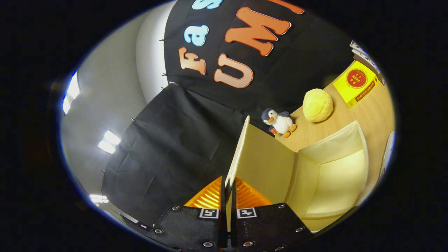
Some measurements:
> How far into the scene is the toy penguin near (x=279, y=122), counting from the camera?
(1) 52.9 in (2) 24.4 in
2
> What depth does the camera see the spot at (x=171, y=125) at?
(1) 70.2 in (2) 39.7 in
2
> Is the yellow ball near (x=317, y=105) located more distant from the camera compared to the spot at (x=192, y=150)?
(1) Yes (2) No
2
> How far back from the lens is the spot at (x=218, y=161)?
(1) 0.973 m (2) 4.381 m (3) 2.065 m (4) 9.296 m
1
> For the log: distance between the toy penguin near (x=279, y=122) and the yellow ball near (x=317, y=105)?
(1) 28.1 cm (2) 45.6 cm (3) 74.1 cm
1
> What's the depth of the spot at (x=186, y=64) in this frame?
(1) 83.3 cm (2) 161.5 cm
1
